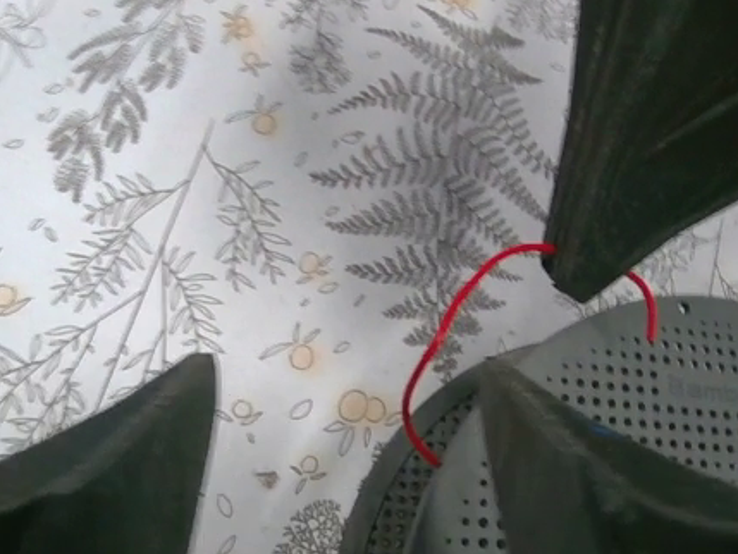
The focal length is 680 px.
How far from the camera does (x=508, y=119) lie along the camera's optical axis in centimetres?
28.3

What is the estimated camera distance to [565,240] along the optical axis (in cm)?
15.9

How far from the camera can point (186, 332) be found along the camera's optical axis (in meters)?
0.22

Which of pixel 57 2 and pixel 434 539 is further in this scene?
pixel 57 2

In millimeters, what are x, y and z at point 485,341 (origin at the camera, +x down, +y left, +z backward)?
(24, -43, -249)

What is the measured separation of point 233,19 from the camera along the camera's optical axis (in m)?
0.26

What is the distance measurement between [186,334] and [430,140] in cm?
12.2

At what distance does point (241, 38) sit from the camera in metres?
0.26

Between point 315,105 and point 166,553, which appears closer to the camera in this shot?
point 166,553

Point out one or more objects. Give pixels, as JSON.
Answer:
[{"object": "wire", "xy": [418, 370]}]

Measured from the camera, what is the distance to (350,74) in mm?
268

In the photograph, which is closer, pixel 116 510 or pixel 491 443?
pixel 116 510

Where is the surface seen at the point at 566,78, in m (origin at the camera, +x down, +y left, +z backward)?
(-0.087, -0.087, -0.298)

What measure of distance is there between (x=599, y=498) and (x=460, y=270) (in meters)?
0.18

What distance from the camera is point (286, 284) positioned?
0.771ft

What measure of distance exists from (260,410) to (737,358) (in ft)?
0.48

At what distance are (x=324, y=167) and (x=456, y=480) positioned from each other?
0.13 m

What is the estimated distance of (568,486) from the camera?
9.2 cm
